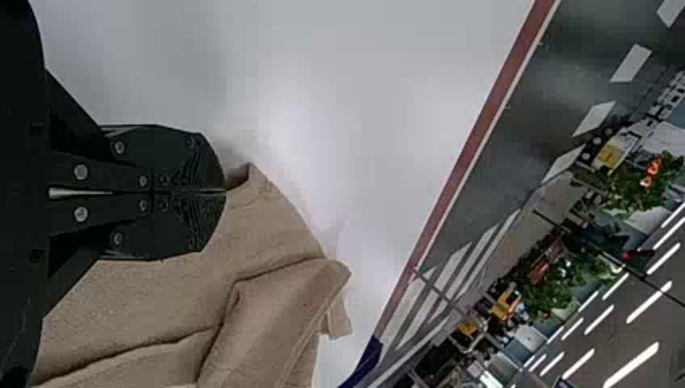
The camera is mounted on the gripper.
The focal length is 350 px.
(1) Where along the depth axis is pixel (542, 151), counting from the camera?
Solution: 4.77 m
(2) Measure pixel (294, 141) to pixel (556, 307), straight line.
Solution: 11.68 m
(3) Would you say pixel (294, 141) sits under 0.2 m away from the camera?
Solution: no
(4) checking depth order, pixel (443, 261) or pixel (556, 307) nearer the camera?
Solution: pixel (443, 261)
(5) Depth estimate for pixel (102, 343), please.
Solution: 0.27 m
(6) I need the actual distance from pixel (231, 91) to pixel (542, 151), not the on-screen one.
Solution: 5.34 m
